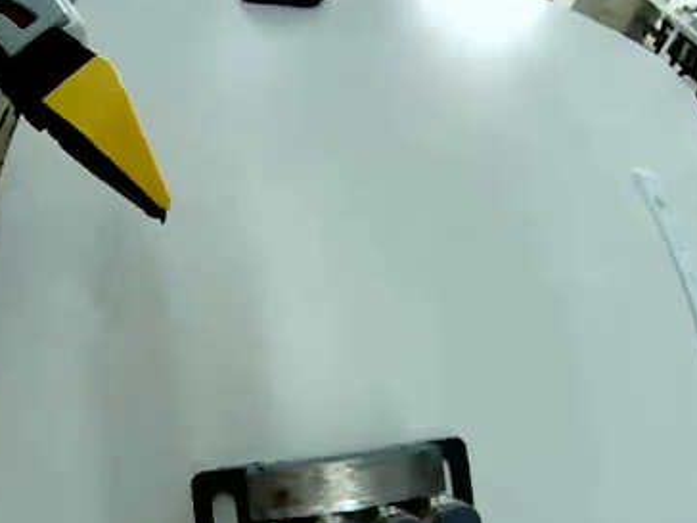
* **farther target (the spot at [500, 330], the spot at [450, 98]):** The spot at [450, 98]
* **range offset the spot at [18, 169] behind the spot at [71, 493]:** 9.4 cm
* **front-most of the spot at [493, 213], the spot at [364, 318]:** The spot at [364, 318]
* **depth reading for the spot at [194, 138]:** 26.2 cm
* **Distance (the spot at [500, 330], the spot at [71, 493]):** 25.5 cm
* **the spot at [194, 138]–the spot at [364, 318] distance:** 17.0 cm
